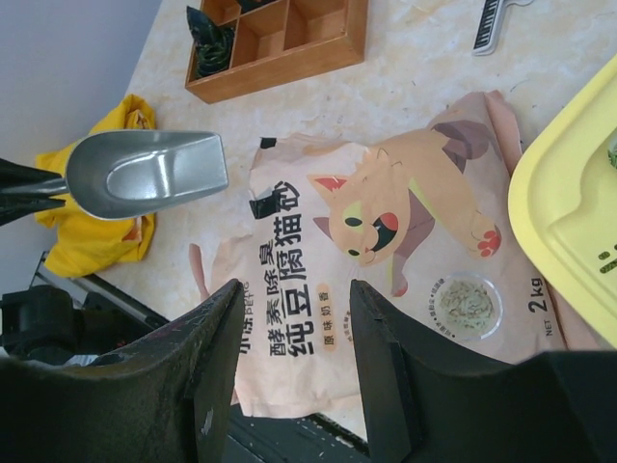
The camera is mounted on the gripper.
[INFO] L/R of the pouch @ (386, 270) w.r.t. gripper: right
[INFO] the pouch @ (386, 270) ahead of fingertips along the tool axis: 9.1 cm
